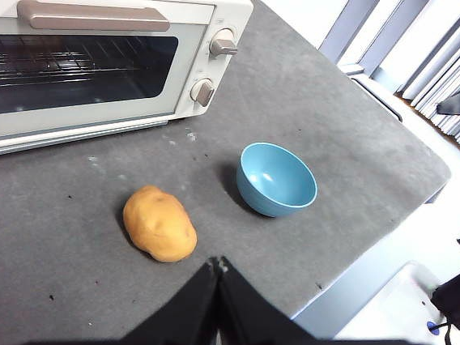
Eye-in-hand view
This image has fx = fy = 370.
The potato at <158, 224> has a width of 6.6 cm.
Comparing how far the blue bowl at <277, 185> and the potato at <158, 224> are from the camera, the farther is the blue bowl.
